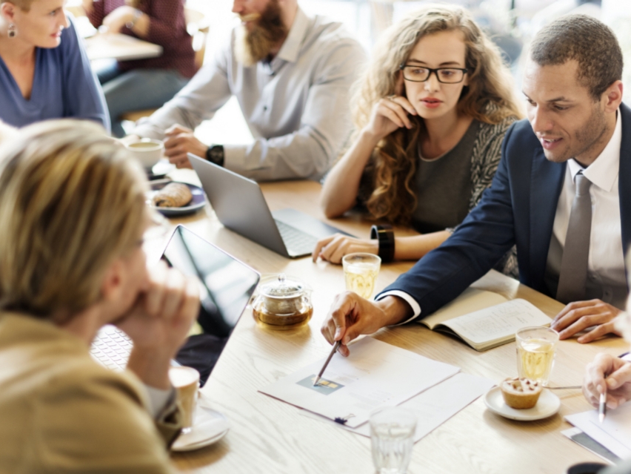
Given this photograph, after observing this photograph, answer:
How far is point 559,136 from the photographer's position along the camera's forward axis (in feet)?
5.81

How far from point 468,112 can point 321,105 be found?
64cm

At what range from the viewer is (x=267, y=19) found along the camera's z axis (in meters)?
2.84

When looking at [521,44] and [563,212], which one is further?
[521,44]

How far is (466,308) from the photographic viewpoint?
1.69 metres

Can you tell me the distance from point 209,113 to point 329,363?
6.42 feet

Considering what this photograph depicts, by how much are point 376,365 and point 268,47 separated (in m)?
1.76

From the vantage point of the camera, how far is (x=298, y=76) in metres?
2.86

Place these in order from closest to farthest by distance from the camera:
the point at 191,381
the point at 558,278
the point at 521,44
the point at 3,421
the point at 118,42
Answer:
the point at 3,421 → the point at 191,381 → the point at 558,278 → the point at 118,42 → the point at 521,44

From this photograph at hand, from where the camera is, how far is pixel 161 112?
308 centimetres

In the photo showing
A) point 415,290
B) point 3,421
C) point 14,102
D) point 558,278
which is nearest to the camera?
point 3,421

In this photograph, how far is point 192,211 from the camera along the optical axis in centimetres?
231

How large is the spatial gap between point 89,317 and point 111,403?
13cm

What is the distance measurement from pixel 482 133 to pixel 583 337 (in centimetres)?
93

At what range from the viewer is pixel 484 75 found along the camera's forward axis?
7.59 feet

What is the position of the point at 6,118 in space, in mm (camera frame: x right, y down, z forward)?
(-1071, -411, 2651)

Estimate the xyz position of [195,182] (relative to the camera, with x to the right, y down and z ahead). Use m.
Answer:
(-0.41, -0.19, 2.58)

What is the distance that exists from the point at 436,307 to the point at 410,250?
37cm

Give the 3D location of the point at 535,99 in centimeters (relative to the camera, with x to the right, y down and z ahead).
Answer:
(52, -33, 177)

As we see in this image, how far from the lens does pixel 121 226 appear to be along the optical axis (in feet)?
2.57

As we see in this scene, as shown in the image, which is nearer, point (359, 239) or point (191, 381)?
point (191, 381)

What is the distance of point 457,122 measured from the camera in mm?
2342

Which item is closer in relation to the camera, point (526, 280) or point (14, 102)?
point (526, 280)
